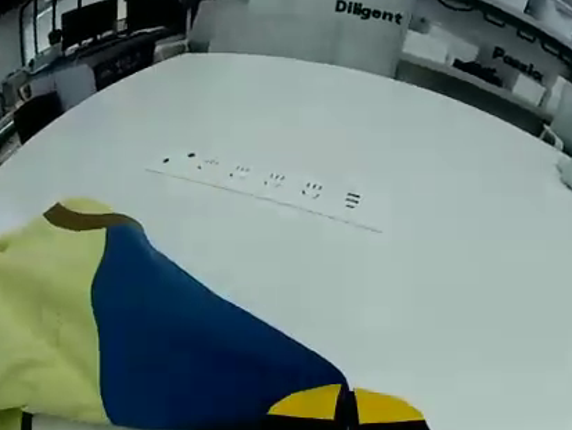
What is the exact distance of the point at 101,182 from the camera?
0.313m

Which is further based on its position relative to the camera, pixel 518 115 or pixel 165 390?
pixel 518 115

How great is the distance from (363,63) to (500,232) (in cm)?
229.4

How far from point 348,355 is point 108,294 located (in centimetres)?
17.6

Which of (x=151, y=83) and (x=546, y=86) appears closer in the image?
(x=151, y=83)

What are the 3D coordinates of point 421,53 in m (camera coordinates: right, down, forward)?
(0.754, -1.016, 1.444)

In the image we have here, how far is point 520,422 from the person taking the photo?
120mm

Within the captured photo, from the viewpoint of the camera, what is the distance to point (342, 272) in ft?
0.744

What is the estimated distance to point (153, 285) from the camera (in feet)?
0.615

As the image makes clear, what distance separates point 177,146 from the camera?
1.209 ft

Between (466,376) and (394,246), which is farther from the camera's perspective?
(394,246)

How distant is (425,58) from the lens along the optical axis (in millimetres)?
1428

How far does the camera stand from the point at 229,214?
0.273 m

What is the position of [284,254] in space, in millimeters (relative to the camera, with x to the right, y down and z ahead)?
(-1, 32, 239)

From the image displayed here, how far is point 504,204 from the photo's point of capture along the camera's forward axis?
1.043 feet

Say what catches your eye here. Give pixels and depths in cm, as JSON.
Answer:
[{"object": "blue panel", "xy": [187, 350], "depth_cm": 15.1}, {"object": "white power strip", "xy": [269, 181], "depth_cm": 31.3}]

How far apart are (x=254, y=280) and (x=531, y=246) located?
0.320 m

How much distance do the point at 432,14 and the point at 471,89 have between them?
0.684 m
